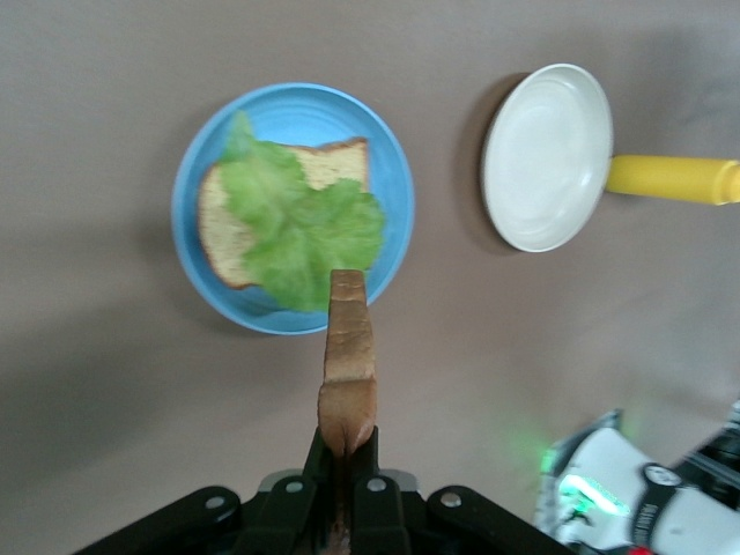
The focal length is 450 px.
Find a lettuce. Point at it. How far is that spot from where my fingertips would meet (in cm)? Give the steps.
Where the fingertips would meet: pixel (345, 452), depth ≈ 16.4 cm
Lettuce: pixel (309, 231), depth ≈ 35.3 cm
Forward = object depth − fingertip depth = 35.3 − 16.4 = 18.9 cm
Right of the fingertips ≈ -4.0 cm
Down from the fingertips ≈ -10.2 cm
Distance = √(forward² + right² + down²) = √(18.9² + (-4.0)² + (-10.2)²) = 21.8 cm
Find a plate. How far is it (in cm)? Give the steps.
Position in the image: (550, 135)
Edge pixels: (531, 251), (562, 63)
Size in pixels = √((562 − 531)² + (251 − 63)²) = 191 px
Real size ≈ 20.2 cm
Depth = focal length × real size / size in pixels = 450 × 20.2 / 191 = 47.6 cm
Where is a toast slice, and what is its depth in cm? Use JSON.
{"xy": [227, 237], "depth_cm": 34.2}
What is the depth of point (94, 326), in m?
0.324
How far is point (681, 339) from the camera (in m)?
0.873
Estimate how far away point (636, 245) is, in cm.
68.3
